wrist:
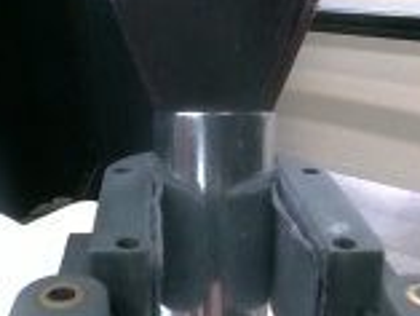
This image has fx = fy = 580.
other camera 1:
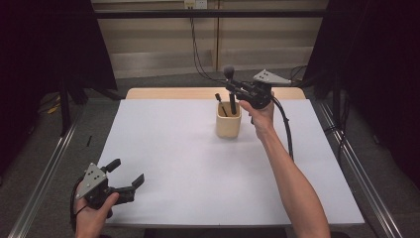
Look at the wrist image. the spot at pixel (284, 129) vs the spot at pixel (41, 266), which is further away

The spot at pixel (284, 129).

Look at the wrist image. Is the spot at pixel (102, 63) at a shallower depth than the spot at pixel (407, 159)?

Yes.

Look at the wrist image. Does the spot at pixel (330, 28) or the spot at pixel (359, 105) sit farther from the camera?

The spot at pixel (359, 105).

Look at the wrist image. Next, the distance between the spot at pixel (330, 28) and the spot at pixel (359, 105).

1.5 ft.

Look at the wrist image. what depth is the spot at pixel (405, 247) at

5.2 ft.

